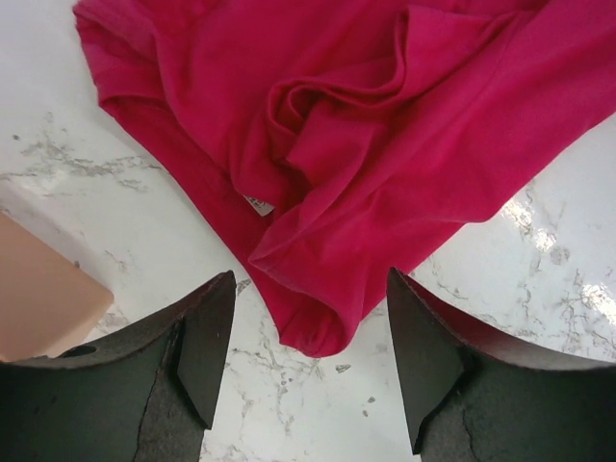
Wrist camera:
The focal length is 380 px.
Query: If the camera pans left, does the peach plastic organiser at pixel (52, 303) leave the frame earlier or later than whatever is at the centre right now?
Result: later
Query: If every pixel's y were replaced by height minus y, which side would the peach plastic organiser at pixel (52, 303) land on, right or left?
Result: left
